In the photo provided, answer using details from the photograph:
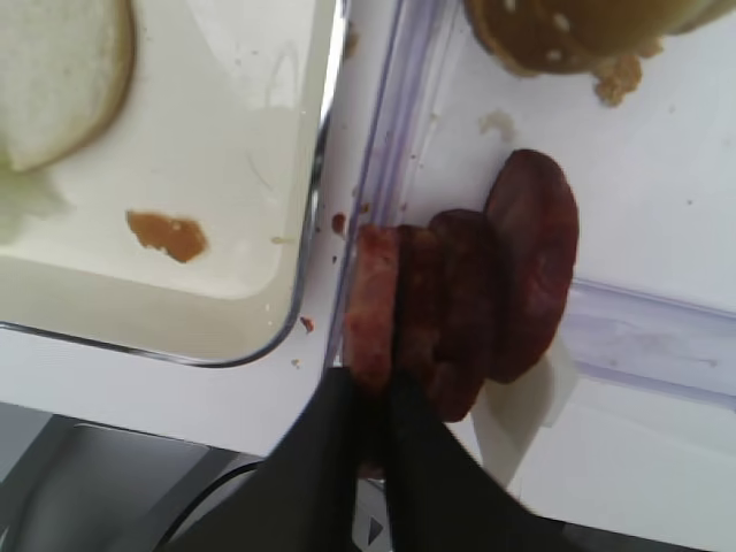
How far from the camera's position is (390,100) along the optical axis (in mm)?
161

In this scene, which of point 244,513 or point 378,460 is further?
point 378,460

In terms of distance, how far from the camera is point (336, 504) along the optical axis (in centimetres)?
8.0

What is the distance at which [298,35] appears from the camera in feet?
0.501

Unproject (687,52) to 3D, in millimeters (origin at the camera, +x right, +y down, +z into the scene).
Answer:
(84, -55, 150)

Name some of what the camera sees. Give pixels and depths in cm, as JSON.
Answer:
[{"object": "pinker meat patty", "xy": [370, 301], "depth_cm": 11.7}]

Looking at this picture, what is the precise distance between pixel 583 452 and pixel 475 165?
122 millimetres

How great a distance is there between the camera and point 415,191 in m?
0.172

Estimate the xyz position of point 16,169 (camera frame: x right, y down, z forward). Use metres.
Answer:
(-0.101, -0.025, 0.161)

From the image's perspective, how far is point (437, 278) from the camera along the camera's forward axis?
0.436 feet

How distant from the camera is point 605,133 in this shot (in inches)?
6.34

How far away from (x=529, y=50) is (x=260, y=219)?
0.108 metres

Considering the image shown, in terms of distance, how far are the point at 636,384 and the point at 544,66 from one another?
0.478 feet

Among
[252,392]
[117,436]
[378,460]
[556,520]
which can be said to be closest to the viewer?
[378,460]

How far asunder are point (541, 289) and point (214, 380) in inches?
5.35

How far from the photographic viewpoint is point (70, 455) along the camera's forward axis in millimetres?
418

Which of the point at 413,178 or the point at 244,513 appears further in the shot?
the point at 413,178

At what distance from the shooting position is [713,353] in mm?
190
